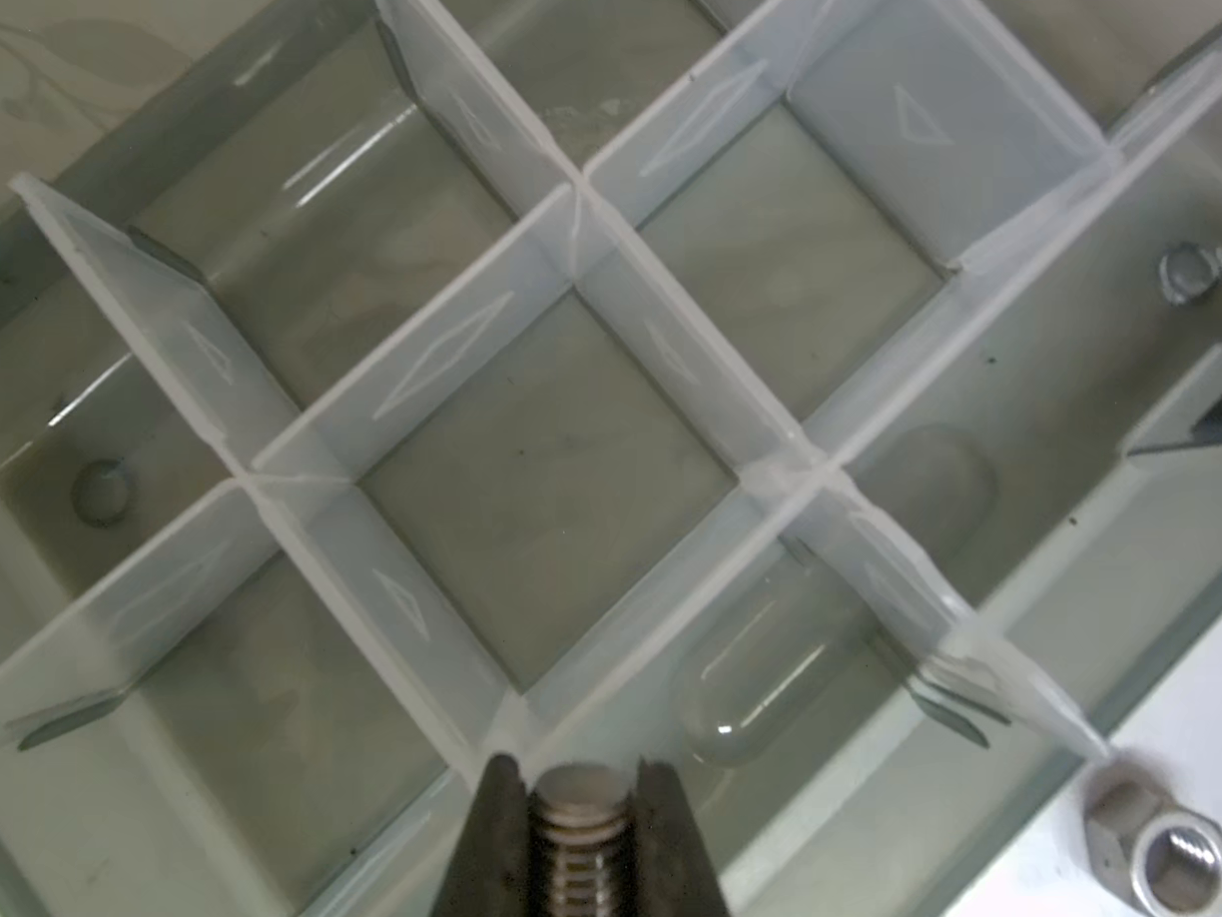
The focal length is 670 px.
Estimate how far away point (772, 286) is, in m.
0.169
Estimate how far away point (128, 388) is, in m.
0.165
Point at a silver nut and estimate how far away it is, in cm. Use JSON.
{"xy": [1157, 851], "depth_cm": 14.8}
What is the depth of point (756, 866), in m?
0.153
